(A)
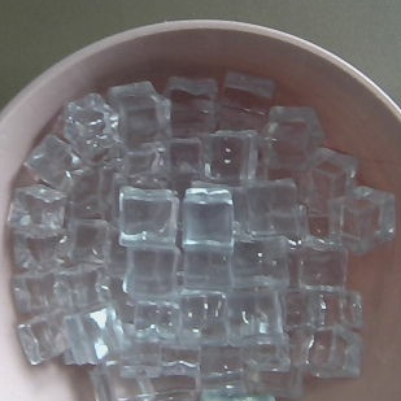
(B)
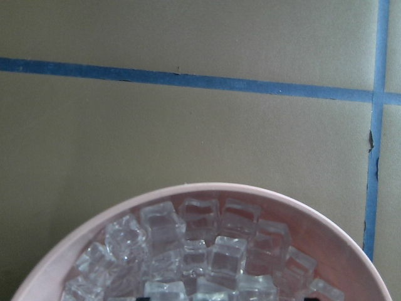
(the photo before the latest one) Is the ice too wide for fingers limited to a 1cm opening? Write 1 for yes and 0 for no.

1

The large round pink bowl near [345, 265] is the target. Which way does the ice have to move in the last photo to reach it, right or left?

right

